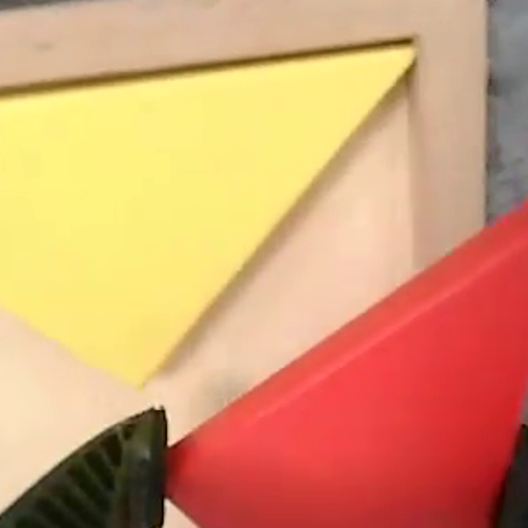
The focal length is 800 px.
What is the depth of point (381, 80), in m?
0.124
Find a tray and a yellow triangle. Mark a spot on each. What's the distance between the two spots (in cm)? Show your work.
Tray: at (46, 37), depth ≈ 11.8 cm
Yellow triangle: at (99, 206), depth ≈ 12.9 cm
Offset across the image ≈ 2.4 cm
Depth offset = 12.9 − 11.8 = 1.1 cm
Straight-line distance = √(offset across the image² + depth offset²) = √(2.4² + 1.1²) = 2.6 cm
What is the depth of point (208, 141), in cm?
12.6
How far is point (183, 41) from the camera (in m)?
0.119
